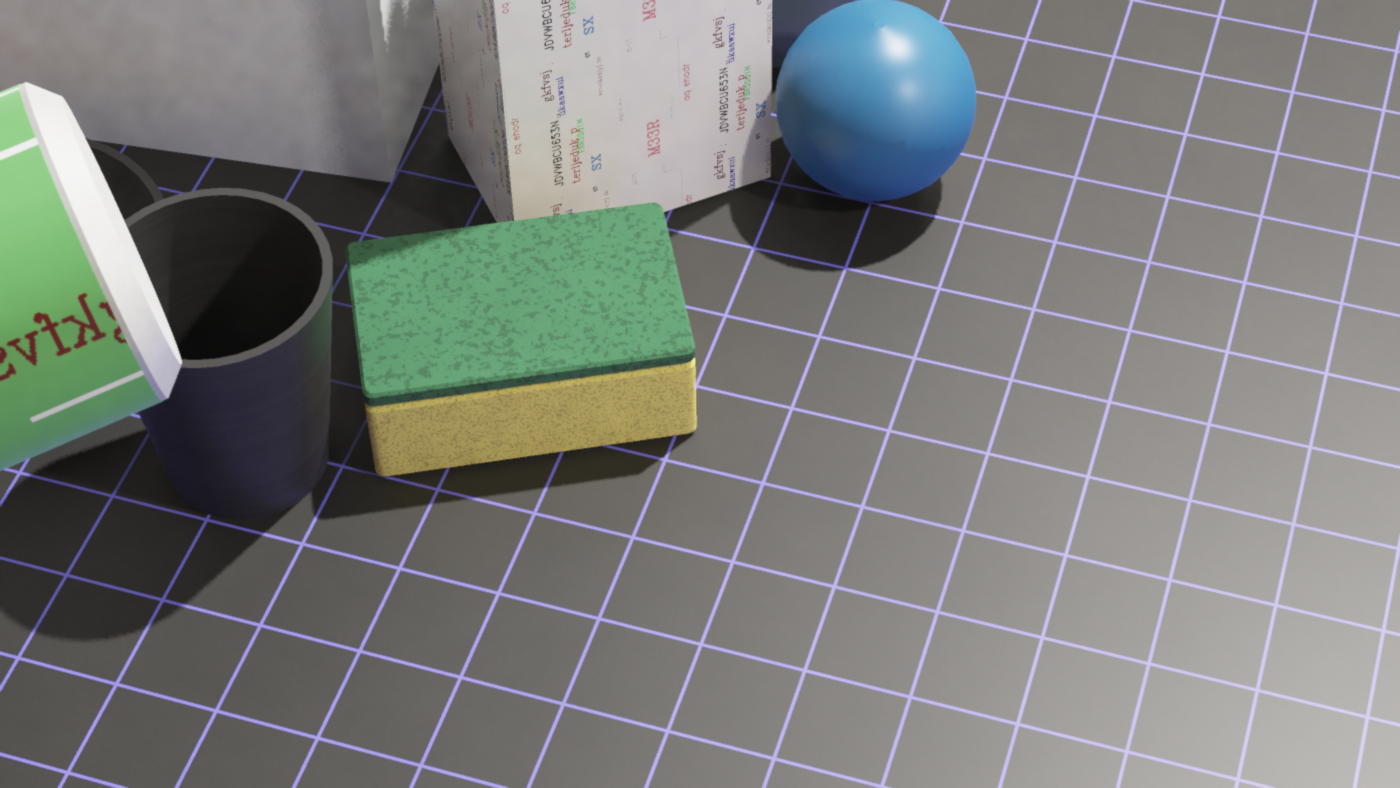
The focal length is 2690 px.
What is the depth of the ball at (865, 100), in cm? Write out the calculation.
Actual size: about 6.6 cm
Edges: (776, 100), (975, 100)
Size in the image = 975 - 776 = 199 px
Depth = focal length * actual size / size in the image = 2690 * 6.6 / 199 = 89.2 cm
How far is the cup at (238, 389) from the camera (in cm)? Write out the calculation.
Actual size: about 10.2 cm
Edges: (224, 188), (248, 518)
Size in the image = sqrt((248 - 224)^2 + (518 - 188)^2) = 331 px
Depth = focal length * actual size / size in the image = 2690 * 10.2 / 331 = 82.9 cm
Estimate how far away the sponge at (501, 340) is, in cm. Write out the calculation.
Actual size: about 10.2 cm
Edges: (359, 360), (687, 314)
Size in the image = sqrt((687 - 359)^2 + (360 - 314)^2) = 331 px
Depth = focal length * actual size / size in the image = 2690 * 10.2 / 331 = 82.9 cm
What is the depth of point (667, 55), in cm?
86.3
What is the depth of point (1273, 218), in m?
0.911
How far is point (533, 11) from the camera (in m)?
0.825
